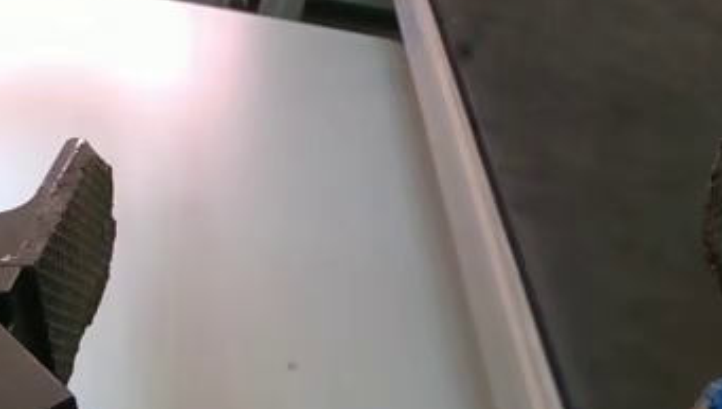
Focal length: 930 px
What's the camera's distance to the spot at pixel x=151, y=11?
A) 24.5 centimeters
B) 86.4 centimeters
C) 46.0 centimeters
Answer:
B
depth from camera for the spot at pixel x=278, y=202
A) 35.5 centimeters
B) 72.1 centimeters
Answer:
B
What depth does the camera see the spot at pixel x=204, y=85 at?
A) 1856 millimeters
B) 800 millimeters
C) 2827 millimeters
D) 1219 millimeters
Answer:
B
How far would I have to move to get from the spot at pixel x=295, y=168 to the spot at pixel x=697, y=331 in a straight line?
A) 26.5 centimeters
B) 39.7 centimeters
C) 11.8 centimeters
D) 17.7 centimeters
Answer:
B
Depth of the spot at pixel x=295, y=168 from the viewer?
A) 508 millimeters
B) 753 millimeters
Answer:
B
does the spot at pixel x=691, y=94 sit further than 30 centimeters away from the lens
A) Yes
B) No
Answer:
A
